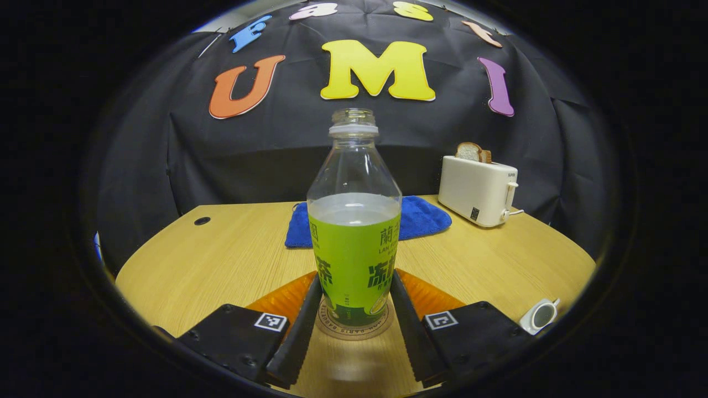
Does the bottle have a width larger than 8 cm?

No

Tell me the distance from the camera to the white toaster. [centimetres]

30.8 cm

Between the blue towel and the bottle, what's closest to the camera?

The bottle

